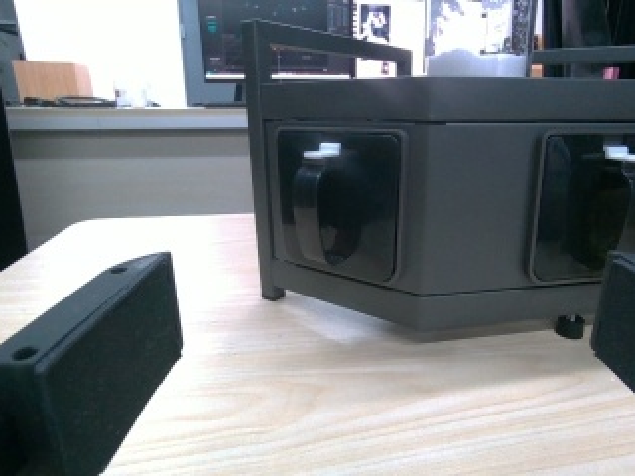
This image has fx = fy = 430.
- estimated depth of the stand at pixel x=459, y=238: 22.4 centimeters.
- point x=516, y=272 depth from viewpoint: 23.6 centimeters.
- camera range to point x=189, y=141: 152.9 centimeters.
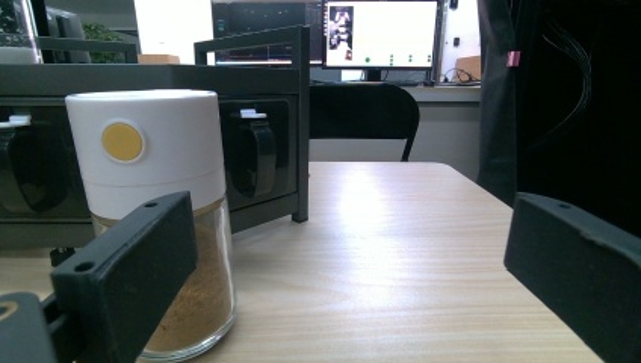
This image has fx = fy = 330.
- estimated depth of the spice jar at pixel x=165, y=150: 11.7 centimeters.
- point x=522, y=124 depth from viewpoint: 122.4 centimeters.
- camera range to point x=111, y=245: 6.3 centimeters.
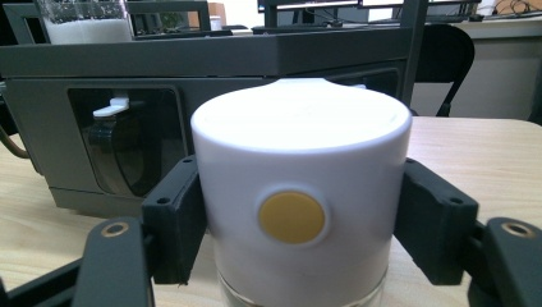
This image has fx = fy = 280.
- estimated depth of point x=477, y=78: 128.1 centimeters.
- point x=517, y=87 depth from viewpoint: 122.6 centimeters.
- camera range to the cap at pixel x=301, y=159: 5.8 centimeters.
